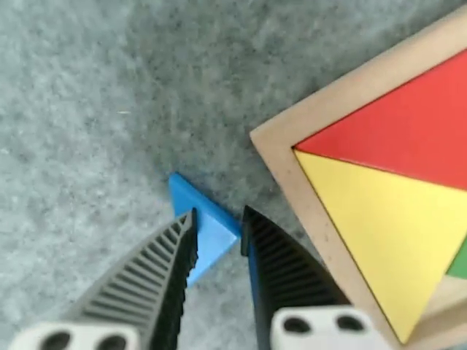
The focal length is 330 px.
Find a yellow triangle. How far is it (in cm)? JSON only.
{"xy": [401, 225], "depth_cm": 10.8}
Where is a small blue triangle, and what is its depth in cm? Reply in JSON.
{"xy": [217, 229], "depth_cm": 11.2}
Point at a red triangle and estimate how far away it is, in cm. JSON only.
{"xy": [409, 133], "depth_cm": 9.7}
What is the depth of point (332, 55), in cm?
9.8
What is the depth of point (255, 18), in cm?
9.5
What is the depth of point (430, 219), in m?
0.107
